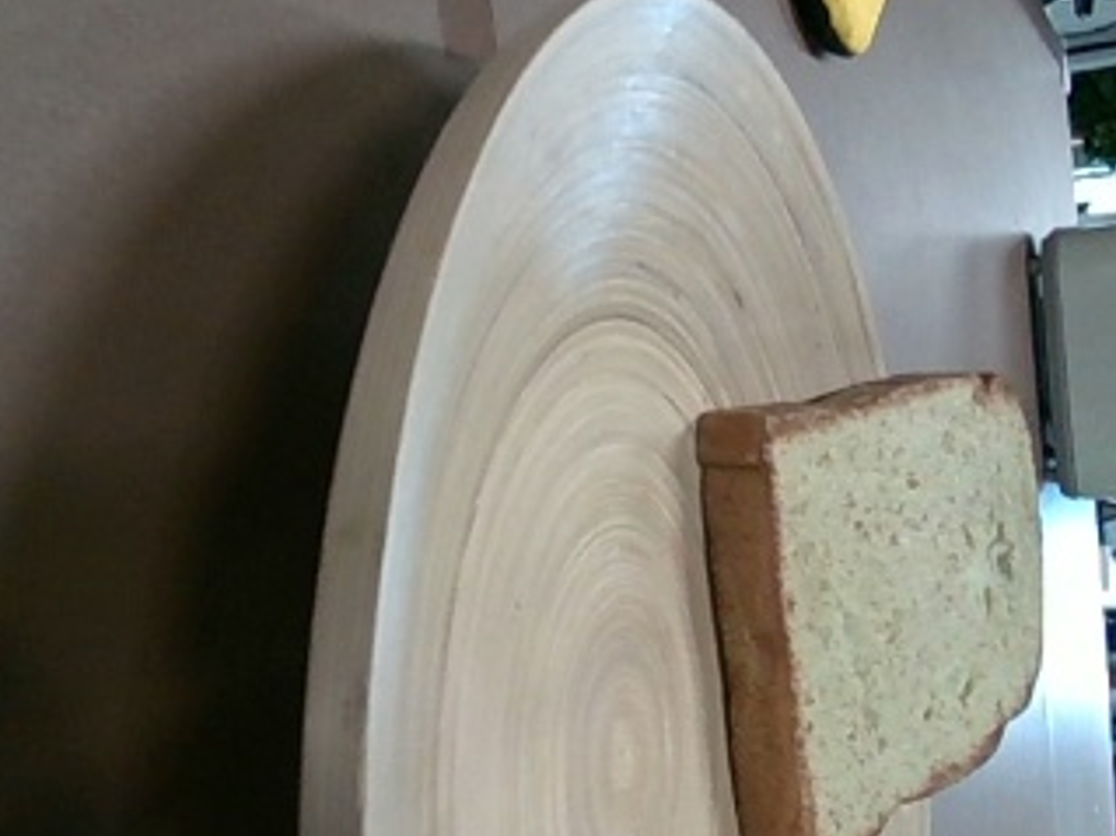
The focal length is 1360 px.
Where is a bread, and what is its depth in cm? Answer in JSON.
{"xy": [876, 526], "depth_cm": 34.1}
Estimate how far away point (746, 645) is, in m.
0.322
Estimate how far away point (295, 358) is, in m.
0.207
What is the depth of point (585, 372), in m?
0.264
